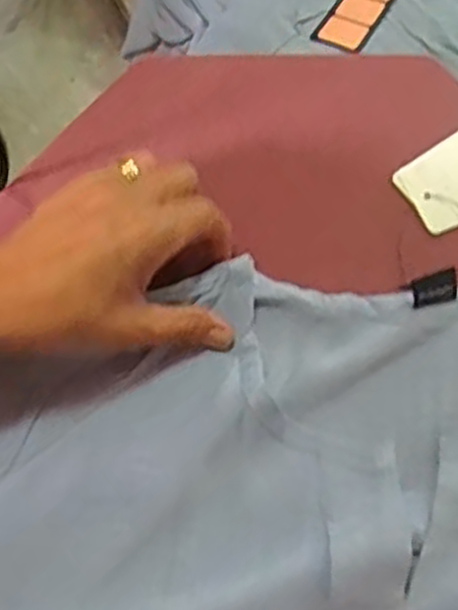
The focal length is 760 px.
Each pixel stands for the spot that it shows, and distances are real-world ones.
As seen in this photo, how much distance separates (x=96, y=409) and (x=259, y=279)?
0.111m

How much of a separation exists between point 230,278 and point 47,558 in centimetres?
16.7

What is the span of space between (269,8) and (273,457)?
436 mm

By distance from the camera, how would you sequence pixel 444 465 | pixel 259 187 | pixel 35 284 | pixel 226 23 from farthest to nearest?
pixel 226 23 > pixel 259 187 > pixel 444 465 > pixel 35 284

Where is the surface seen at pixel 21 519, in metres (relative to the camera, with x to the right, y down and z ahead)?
(-0.101, 0.104, 0.368)

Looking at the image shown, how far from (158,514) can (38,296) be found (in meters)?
0.120

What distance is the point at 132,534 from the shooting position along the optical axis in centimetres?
36.4

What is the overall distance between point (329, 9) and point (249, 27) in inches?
2.76

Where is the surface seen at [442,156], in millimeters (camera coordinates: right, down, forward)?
(126, -87, 447)

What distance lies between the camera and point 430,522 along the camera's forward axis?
360 millimetres

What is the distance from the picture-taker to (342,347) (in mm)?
400

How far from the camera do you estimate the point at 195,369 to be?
0.398 metres

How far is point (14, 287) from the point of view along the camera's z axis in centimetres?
33.9

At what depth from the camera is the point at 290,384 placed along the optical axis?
1.282 ft

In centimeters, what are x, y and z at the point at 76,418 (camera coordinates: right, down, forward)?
(-7.8, 5.8, 38.9)

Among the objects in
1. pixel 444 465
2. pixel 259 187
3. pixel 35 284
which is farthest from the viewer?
pixel 259 187

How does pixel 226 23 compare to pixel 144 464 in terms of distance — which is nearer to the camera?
pixel 144 464

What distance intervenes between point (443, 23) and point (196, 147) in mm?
300

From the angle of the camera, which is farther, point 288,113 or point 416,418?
point 288,113

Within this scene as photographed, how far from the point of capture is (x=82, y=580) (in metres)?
0.356

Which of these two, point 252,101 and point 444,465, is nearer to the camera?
point 444,465

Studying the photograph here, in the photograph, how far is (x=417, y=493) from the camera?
0.373 metres

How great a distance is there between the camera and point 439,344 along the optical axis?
399mm
